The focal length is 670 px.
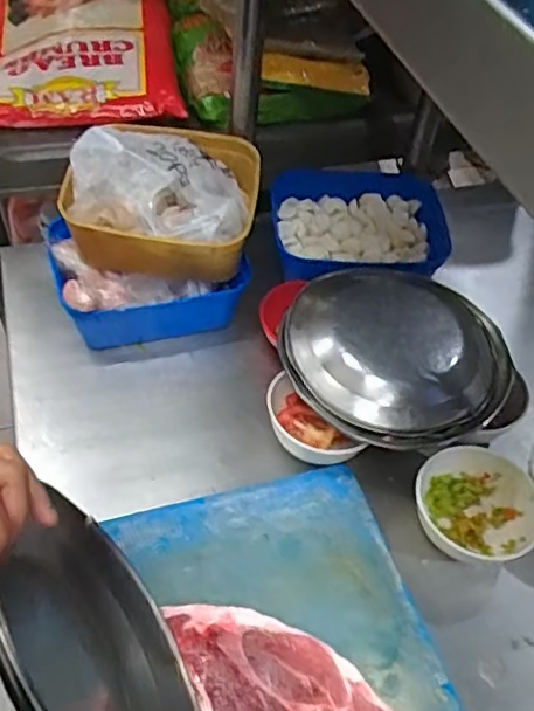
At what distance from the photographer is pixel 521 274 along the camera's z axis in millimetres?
856

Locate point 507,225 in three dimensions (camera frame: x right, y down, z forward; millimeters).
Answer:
(318, -172, 897)

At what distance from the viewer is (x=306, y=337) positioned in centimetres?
65.6

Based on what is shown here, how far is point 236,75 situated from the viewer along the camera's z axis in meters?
0.71

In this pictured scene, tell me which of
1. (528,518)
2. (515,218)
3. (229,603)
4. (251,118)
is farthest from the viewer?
(515,218)

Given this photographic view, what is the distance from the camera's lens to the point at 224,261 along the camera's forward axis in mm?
675

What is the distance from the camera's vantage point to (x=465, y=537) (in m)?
0.60

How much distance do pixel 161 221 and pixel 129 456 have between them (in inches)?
9.11

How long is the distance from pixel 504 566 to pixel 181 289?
1.357ft

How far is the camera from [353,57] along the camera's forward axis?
2.562 feet

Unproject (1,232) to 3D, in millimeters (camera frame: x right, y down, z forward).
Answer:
(-319, -148, 798)

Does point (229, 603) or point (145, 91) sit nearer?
point (229, 603)

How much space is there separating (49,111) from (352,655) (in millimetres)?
663

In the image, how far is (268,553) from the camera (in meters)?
0.56

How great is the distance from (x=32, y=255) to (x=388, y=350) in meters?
0.45

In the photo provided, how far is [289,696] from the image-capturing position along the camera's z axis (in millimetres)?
485

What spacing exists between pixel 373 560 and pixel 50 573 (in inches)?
10.69

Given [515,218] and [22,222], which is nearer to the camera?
[515,218]

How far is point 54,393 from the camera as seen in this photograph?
0.67m

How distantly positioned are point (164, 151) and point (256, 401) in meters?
0.28

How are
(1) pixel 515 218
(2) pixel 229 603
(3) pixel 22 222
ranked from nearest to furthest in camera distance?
(2) pixel 229 603, (1) pixel 515 218, (3) pixel 22 222

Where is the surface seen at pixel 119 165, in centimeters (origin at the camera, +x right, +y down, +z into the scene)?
(-15.1, -19.4, 68.3)

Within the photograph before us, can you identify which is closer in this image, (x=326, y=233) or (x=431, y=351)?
(x=431, y=351)
